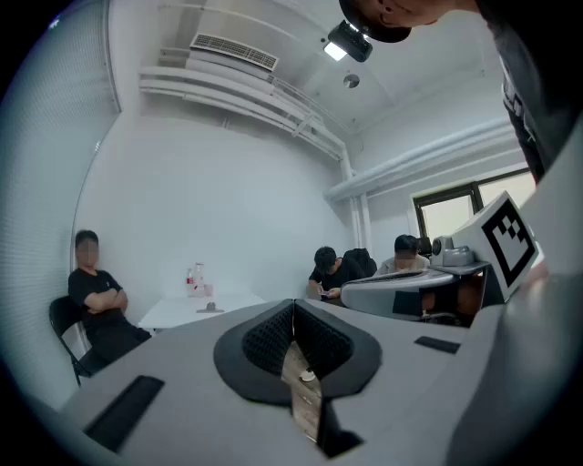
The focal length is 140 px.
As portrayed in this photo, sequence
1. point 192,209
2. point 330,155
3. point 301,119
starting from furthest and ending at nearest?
point 330,155 → point 301,119 → point 192,209

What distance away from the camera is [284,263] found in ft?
5.177

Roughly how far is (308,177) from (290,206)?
65.7 cm

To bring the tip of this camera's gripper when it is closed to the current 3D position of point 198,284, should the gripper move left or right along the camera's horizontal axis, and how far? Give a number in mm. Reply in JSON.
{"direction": "left", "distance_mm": 807}

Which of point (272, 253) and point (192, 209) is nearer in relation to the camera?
point (192, 209)

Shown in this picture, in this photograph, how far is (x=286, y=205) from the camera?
1723 millimetres

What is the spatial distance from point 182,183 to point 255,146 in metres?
1.011

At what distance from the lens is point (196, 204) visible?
1.145m

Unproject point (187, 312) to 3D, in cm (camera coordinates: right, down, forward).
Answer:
(-64.8, 49.7, 65.5)

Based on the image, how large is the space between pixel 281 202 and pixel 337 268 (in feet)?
3.323

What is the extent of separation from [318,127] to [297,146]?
1.680 feet

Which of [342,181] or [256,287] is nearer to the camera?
[256,287]

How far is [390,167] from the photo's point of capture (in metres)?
1.316

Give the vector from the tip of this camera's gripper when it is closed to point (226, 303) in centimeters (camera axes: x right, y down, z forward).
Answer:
(-50.5, 48.4, 80.2)

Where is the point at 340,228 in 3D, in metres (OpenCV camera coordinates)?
(0.818, -0.060, 2.275)

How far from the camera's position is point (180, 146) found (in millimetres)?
1087

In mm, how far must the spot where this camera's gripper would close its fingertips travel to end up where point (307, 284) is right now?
1732

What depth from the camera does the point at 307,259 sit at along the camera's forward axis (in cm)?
177.7

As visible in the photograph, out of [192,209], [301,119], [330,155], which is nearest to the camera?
[192,209]

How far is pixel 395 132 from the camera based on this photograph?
1.457 m

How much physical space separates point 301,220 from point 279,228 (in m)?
0.373

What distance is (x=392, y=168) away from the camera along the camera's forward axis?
132.3 centimetres

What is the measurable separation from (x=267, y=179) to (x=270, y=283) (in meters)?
1.230

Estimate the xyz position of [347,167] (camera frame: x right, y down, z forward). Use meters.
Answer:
(0.798, -0.949, 1.804)

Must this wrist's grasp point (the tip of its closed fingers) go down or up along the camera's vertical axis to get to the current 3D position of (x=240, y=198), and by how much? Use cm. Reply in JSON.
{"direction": "up", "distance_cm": 41.5}

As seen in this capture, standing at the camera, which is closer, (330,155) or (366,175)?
(366,175)

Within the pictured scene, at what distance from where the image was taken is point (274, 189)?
166.1 centimetres
